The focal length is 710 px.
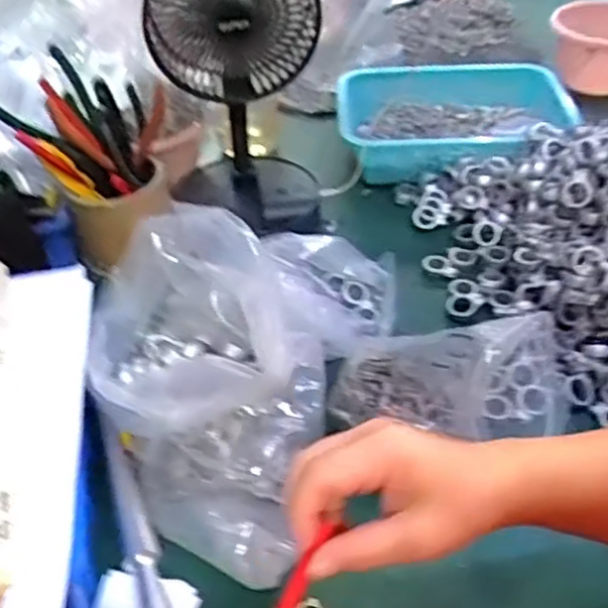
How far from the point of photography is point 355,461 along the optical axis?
1.124 feet

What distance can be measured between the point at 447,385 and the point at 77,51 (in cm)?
59.7

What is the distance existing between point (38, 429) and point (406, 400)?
257mm

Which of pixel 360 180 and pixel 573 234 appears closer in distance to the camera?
pixel 573 234

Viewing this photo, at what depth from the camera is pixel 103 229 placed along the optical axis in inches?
27.07

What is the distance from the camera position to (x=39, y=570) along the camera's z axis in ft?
1.247

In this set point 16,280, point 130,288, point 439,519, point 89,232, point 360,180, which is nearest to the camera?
point 439,519

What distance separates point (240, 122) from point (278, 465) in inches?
17.06

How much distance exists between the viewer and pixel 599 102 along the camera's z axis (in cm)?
81.3

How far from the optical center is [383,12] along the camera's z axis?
892 mm

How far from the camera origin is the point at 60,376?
1.597 feet

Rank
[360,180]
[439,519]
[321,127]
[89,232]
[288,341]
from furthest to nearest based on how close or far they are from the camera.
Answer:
[321,127] → [360,180] → [89,232] → [288,341] → [439,519]

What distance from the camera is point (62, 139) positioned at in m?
0.632

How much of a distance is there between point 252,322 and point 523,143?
37.5 cm

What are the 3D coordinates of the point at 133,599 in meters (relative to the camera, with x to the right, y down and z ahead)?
(-0.108, 0.188, 0.446)

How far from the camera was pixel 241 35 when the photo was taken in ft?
2.074

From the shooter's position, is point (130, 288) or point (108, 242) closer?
point (130, 288)

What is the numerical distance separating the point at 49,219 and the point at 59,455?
0.982 ft

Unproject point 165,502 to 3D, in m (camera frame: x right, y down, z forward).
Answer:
(-0.100, 0.143, 0.507)

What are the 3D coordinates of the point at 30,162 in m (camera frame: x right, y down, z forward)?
(-0.262, -0.136, 0.676)

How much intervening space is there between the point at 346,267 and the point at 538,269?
167 millimetres

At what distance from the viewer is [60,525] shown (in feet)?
1.320

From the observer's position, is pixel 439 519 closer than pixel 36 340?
Yes
